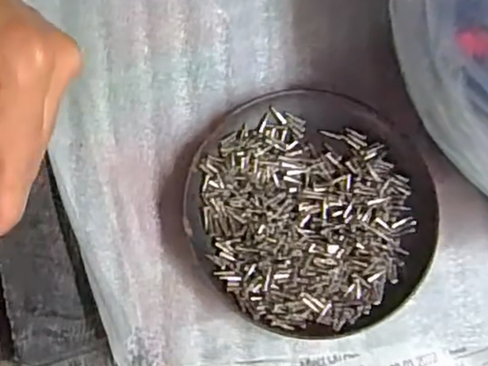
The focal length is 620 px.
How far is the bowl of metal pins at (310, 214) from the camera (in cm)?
30.3
